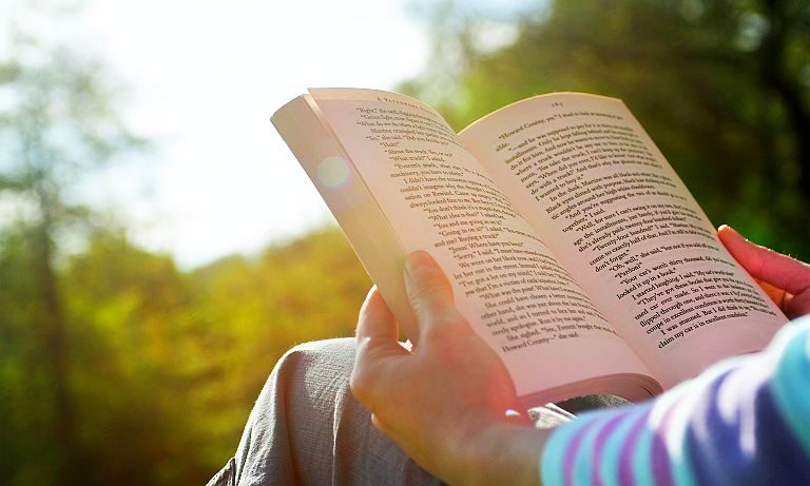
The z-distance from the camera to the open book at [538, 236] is 18.8 in.
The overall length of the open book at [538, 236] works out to 8.3 in.
